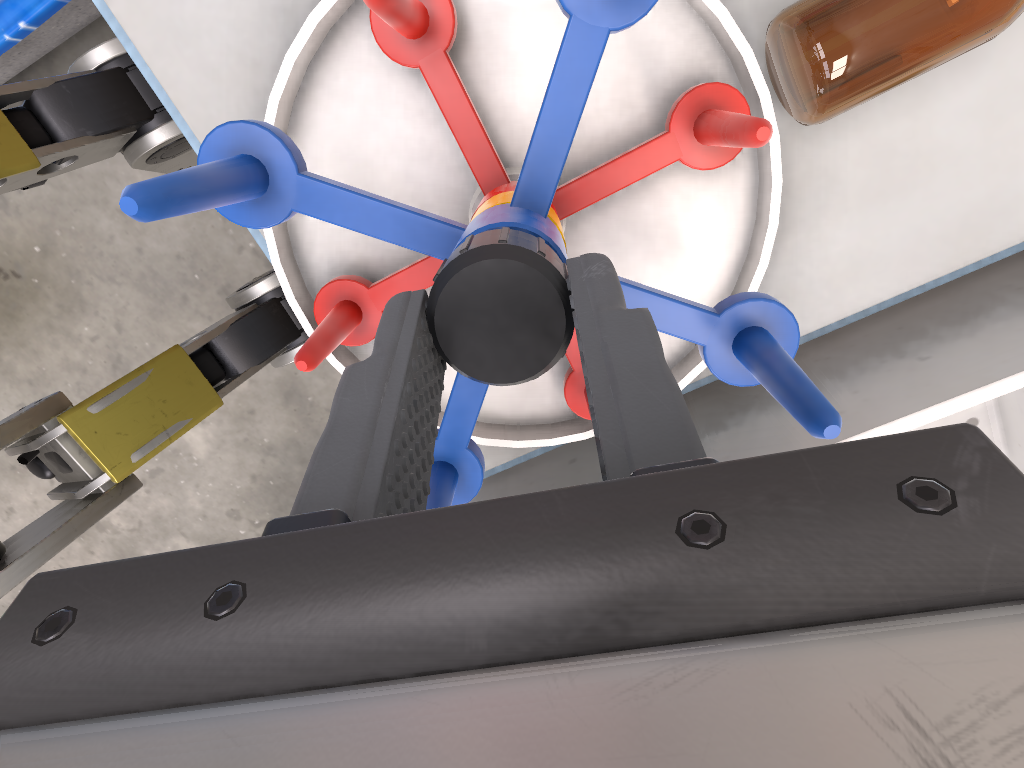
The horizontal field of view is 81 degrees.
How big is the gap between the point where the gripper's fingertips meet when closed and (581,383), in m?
0.14

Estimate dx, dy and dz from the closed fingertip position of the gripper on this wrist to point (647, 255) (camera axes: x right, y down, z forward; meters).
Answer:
(0.064, -0.040, 0.125)

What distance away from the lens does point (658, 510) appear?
6.2 centimetres

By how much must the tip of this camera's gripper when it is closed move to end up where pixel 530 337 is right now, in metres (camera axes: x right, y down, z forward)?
(0.006, 0.008, -0.012)

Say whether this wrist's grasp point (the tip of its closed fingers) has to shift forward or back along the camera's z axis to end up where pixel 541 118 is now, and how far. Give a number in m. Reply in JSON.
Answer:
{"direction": "forward", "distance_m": 0.024}

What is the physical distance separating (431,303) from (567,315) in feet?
0.10

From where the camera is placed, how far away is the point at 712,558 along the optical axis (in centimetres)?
5.6

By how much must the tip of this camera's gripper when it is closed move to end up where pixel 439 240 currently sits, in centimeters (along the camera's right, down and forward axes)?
(-2.1, -2.6, 4.0)

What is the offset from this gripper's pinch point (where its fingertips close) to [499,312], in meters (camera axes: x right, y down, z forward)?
(-0.001, 0.003, -0.015)

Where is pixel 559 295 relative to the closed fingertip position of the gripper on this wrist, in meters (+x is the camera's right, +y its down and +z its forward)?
(0.013, -0.001, -0.017)

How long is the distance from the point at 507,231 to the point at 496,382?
0.119 feet

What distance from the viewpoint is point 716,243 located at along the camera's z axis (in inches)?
10.77

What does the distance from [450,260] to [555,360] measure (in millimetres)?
34

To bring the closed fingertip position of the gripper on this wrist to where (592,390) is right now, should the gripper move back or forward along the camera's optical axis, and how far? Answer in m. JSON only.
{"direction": "back", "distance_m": 0.050}

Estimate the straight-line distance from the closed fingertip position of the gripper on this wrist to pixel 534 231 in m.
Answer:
0.03

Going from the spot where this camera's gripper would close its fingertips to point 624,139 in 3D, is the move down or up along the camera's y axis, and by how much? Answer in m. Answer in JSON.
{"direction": "up", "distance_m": 0.085}

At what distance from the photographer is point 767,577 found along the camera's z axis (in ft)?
0.17

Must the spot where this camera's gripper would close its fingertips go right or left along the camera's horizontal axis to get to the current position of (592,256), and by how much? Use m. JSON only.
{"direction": "right", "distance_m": 0.021}

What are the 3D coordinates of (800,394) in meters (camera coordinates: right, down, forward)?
(0.076, 0.003, 0.159)

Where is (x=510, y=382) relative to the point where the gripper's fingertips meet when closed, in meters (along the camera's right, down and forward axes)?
(0.002, 0.019, -0.008)
